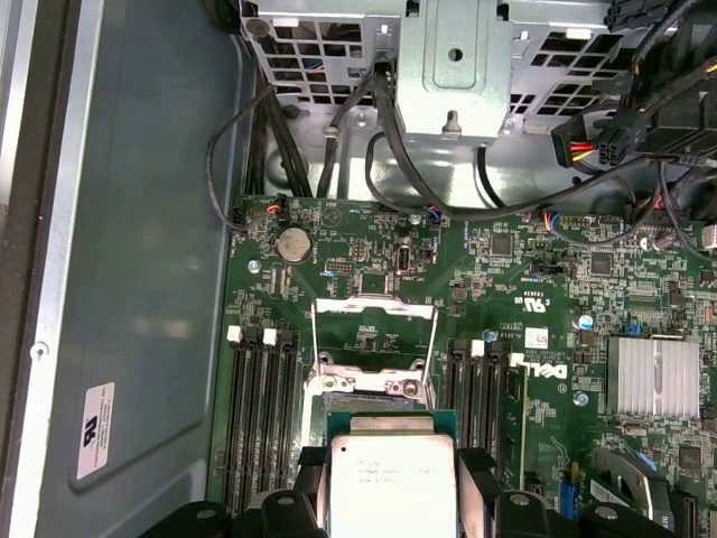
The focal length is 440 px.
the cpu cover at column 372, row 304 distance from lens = 0.258m
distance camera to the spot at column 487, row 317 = 0.259m
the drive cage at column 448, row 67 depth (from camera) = 0.189m
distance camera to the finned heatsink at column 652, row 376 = 0.241m
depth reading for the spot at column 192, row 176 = 0.217m
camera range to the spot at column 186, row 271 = 0.219m
